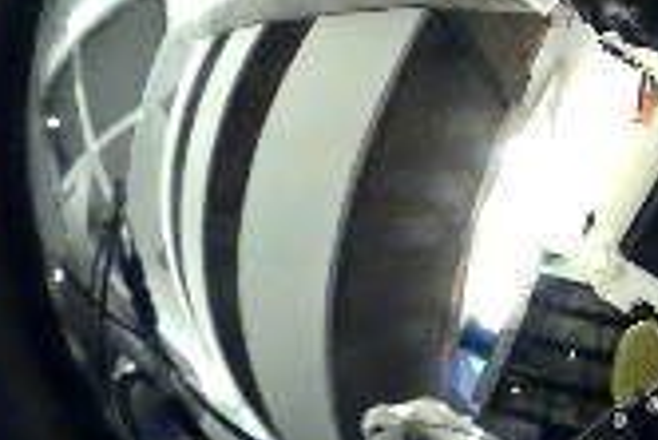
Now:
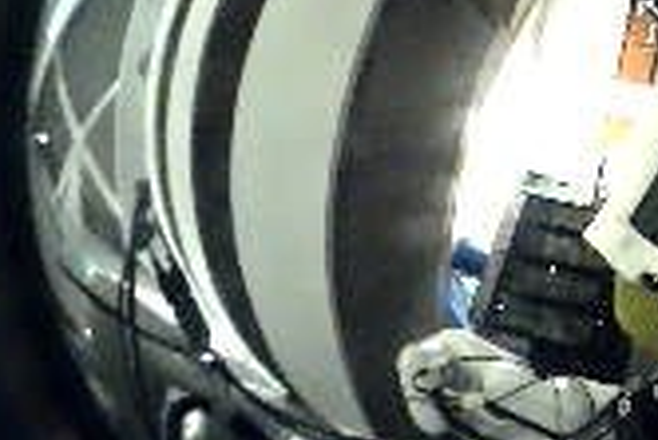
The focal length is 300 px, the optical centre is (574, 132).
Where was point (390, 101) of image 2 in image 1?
[400, 172]
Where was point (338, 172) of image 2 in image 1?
[344, 237]
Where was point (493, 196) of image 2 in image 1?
[505, 273]
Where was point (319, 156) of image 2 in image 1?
[326, 220]
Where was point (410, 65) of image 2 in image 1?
[422, 139]
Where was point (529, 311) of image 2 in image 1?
[541, 396]
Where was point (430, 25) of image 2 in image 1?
[442, 102]
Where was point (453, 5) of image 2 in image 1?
[465, 84]
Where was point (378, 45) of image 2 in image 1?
[391, 118]
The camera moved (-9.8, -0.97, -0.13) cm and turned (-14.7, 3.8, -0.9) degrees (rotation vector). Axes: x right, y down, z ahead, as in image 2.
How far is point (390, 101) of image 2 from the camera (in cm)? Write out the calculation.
In image 1: (400, 172)
Lens distortion: too large to triangulate
Depth by eye: about 198.3 cm
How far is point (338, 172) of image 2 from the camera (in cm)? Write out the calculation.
In image 1: (344, 237)
Lens distortion: too large to triangulate
Depth by eye: about 159.6 cm
